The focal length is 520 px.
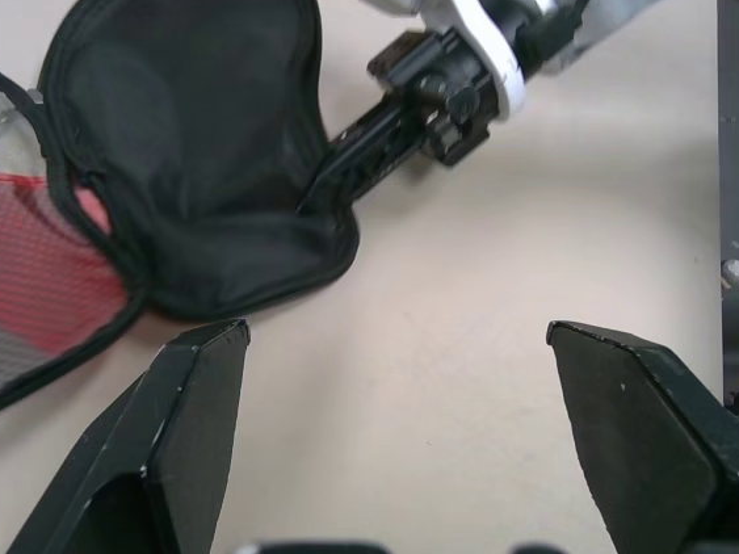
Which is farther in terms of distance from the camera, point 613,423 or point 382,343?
point 382,343

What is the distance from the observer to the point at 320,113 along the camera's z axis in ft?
1.011

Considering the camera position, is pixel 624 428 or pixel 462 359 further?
pixel 462 359

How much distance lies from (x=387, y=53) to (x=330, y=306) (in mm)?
122

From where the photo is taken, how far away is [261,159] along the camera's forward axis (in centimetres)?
28.2

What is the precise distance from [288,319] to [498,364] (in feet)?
0.339

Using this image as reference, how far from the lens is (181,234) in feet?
0.819

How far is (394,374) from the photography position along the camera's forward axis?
0.244m

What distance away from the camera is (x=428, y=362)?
0.248m

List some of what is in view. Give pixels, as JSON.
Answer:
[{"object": "case", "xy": [202, 146]}]

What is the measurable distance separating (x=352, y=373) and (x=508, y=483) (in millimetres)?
83

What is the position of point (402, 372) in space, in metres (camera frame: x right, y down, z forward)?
(0.016, 0.045, 0.245)

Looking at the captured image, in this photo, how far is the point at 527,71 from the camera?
0.241 meters

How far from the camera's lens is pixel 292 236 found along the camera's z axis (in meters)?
0.258

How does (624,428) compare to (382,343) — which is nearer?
(624,428)

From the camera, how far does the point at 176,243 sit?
24.6 centimetres

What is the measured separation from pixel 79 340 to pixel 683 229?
0.315m

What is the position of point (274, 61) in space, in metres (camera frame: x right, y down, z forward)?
(-0.057, -0.131, 0.318)
